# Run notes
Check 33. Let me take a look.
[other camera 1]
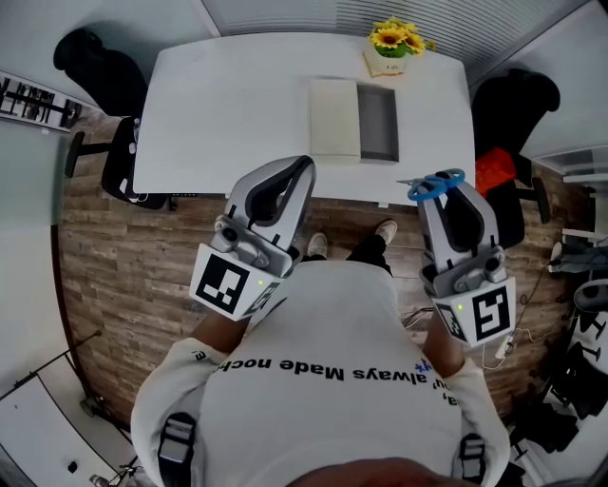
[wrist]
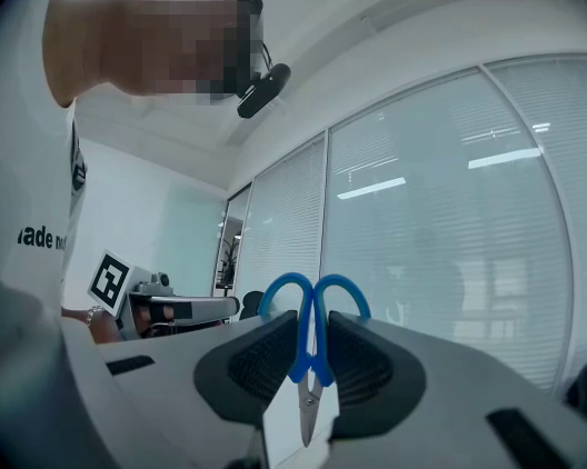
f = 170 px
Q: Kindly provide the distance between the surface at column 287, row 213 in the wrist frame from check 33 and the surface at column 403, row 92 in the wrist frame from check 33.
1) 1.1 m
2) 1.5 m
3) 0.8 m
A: 1)
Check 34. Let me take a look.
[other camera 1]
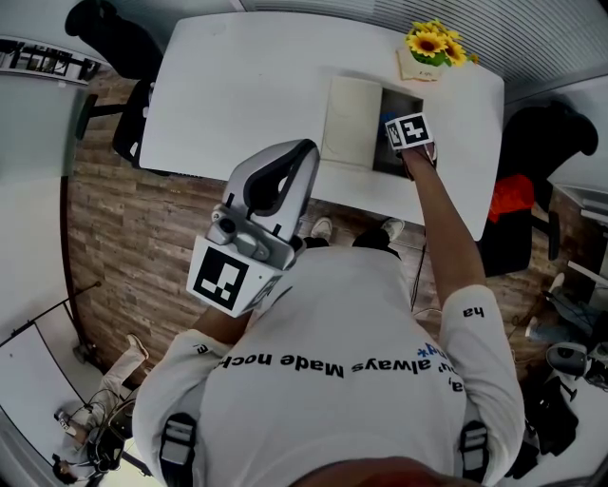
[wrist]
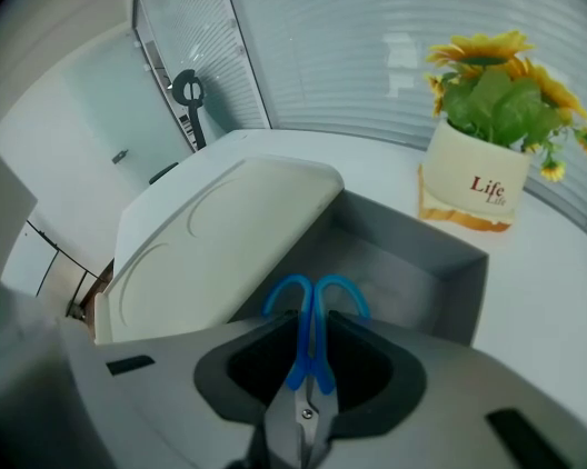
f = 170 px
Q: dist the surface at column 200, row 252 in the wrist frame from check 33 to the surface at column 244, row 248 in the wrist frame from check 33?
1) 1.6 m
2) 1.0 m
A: 2)
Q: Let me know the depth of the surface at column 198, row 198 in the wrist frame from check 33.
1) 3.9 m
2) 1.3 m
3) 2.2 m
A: 3)
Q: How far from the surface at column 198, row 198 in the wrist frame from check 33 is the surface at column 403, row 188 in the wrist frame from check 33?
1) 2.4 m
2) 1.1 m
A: 1)
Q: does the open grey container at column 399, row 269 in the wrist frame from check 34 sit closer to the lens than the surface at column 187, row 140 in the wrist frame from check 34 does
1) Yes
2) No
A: 1)
